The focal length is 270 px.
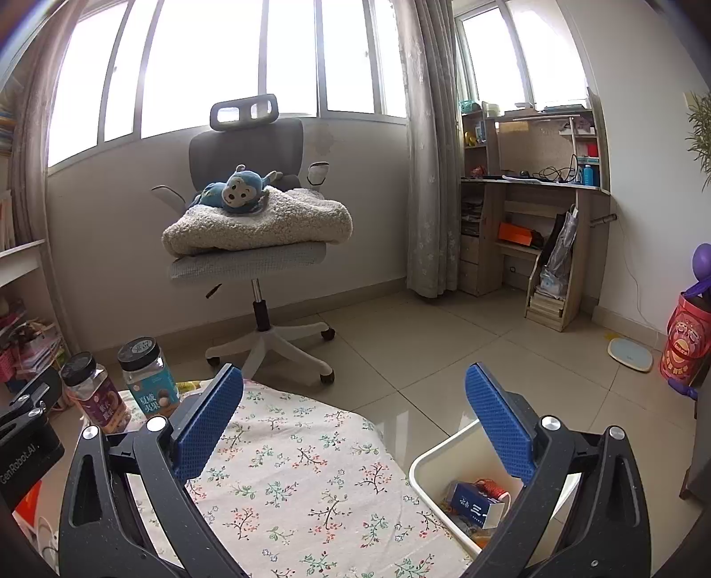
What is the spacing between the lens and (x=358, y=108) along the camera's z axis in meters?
1.342

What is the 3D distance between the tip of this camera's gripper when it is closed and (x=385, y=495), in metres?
0.296

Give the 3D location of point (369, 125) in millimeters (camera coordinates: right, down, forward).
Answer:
(81, -948, 1369)

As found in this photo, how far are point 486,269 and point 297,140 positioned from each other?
4.247 feet

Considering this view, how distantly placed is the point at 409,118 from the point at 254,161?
0.865 m

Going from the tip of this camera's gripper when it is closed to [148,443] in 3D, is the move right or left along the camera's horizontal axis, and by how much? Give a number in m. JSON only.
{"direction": "left", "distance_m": 0.063}

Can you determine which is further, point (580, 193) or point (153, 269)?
point (153, 269)

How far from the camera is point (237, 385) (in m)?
0.106

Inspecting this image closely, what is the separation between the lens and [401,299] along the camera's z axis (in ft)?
5.332

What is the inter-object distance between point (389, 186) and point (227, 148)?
937 millimetres

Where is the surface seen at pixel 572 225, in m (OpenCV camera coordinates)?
(0.944, -0.284, 0.897)

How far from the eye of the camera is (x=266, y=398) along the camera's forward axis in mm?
528

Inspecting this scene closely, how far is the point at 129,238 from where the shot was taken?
0.951m

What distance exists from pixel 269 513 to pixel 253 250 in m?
0.610

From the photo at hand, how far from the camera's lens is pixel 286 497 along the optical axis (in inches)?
11.63

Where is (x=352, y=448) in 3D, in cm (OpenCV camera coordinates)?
(-0.6, 24.9, 38.3)

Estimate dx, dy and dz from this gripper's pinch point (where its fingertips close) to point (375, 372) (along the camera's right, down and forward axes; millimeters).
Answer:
(71, 267, 861)

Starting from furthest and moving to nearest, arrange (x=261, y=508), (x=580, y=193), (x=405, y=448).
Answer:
1. (x=580, y=193)
2. (x=405, y=448)
3. (x=261, y=508)

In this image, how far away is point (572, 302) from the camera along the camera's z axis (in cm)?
106.9

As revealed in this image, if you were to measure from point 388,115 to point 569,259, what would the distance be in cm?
127.6

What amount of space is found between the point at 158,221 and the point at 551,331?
6.465 feet

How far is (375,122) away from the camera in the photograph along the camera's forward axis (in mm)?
1381

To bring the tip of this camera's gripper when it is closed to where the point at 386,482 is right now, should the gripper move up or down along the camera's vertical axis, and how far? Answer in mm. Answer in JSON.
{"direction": "down", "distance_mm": 233}

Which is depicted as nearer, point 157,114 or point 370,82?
point 157,114

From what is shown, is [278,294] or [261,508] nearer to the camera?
[261,508]

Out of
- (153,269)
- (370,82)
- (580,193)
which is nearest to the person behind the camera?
(580,193)

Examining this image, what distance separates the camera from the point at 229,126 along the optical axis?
3.125 ft
